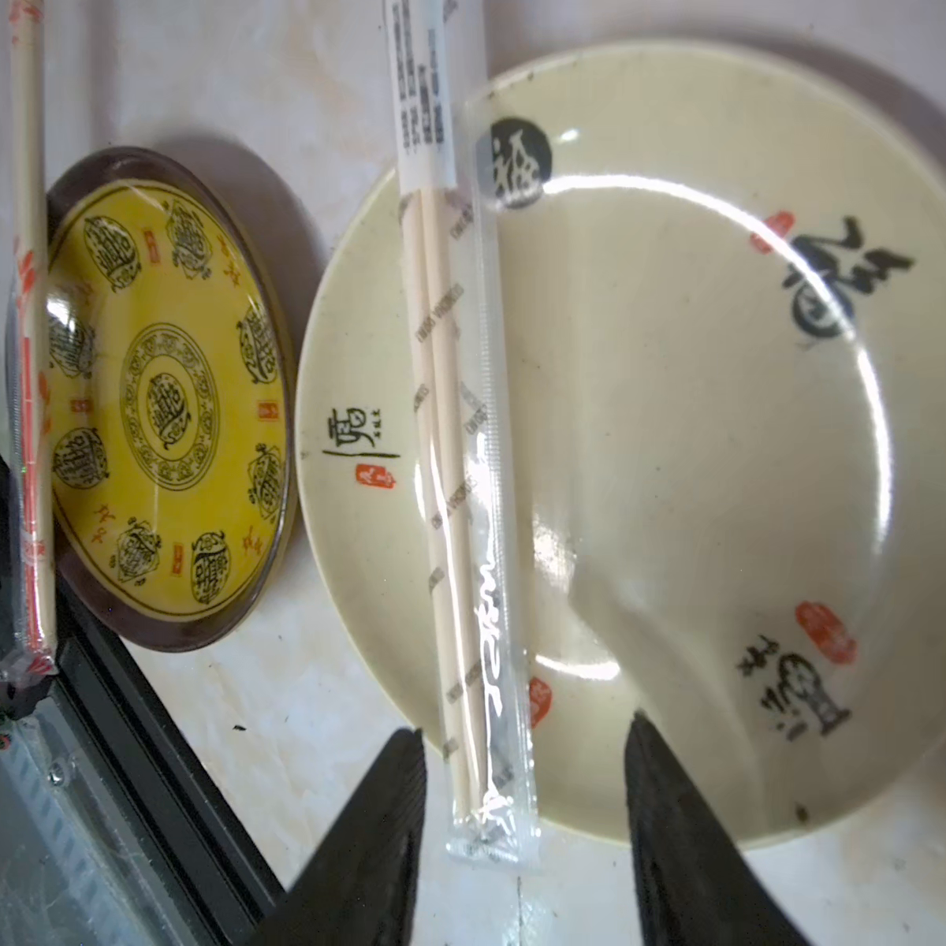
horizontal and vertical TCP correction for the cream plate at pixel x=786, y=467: right: 52 mm / up: 39 mm
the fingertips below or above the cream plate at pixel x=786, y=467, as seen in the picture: below
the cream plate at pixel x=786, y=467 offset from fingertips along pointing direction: 31 mm
